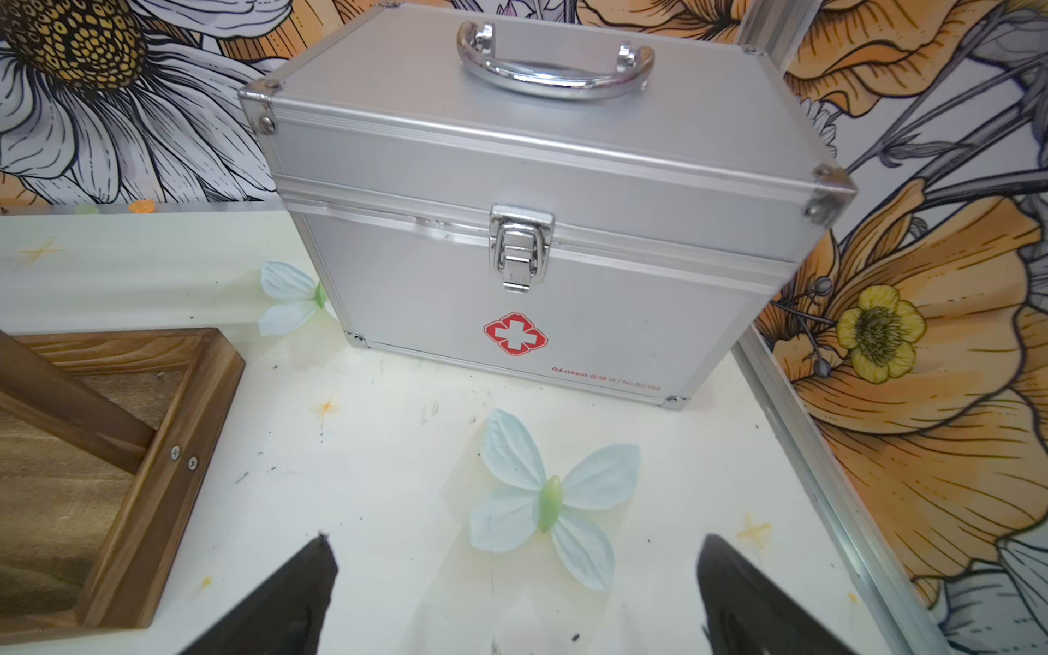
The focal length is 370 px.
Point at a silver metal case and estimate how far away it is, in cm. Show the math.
Position in the image: (539, 227)
Opposite edges: (272, 170), (816, 241)
Size in pixels = √((816 - 272)² + (241 - 170)²) = 549 px
True size ≈ 24.6 cm
Distance from the camera = focal length × true size / size in pixels = 370 × 24.6 / 549 = 16.6 cm
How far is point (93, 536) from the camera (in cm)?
19.7
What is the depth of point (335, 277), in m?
0.227
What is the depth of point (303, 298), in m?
0.309
